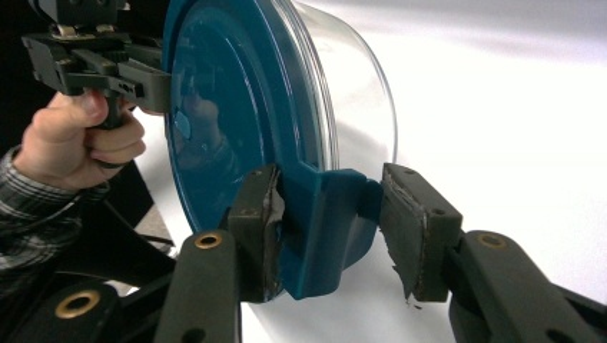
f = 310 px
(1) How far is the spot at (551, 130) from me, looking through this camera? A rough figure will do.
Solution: Roughly 15 cm.
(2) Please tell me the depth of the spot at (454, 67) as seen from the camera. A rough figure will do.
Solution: The camera is 20 cm from the spot at (454, 67).
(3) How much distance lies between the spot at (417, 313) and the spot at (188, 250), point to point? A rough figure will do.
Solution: Around 12 cm, point to point.
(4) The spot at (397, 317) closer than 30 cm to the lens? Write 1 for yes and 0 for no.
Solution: 1
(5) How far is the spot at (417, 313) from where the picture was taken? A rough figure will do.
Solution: It's 15 cm away.
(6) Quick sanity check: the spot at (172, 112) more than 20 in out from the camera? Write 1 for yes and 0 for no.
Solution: 0
